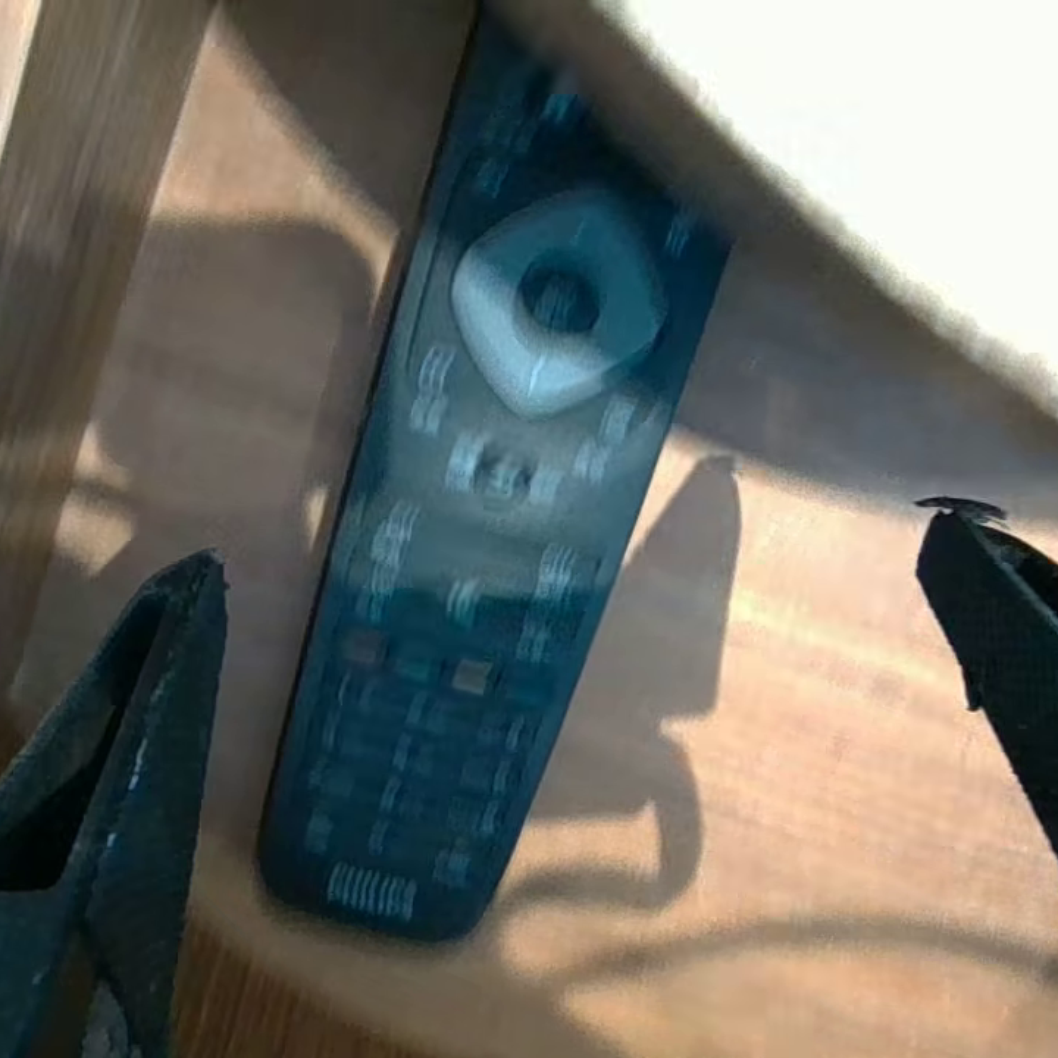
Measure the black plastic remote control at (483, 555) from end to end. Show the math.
True size ~ 14.4 cm
Edge pixels: (379, 929), (602, 134)
Size in pixels = sqrt((602 - 379)**2 + (929 - 134)**2) = 826 px
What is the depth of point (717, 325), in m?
0.171
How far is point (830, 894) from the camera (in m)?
0.200
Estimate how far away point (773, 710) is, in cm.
19.0
